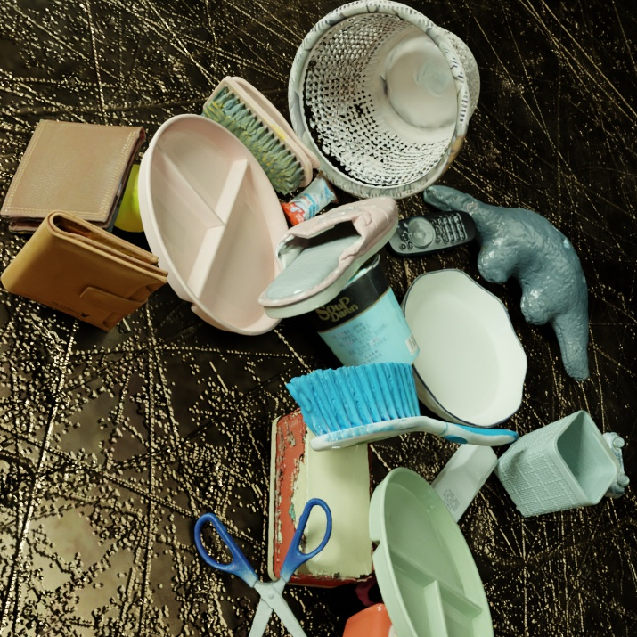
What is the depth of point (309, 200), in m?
0.952
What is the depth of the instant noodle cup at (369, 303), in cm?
89.9
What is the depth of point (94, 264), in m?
0.677
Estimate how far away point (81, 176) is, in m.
0.735
